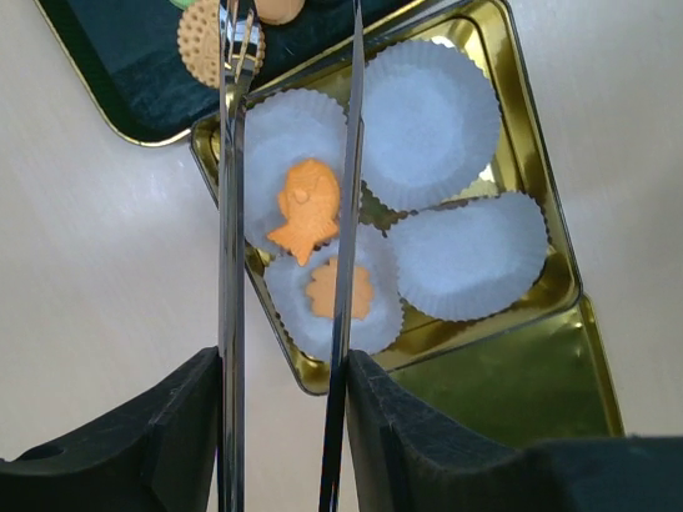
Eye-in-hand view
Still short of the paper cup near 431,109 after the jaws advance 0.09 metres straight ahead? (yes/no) yes
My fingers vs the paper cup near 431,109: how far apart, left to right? right: 0.081 metres
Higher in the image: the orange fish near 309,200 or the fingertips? the orange fish near 309,200
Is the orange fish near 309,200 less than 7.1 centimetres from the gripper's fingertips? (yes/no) no
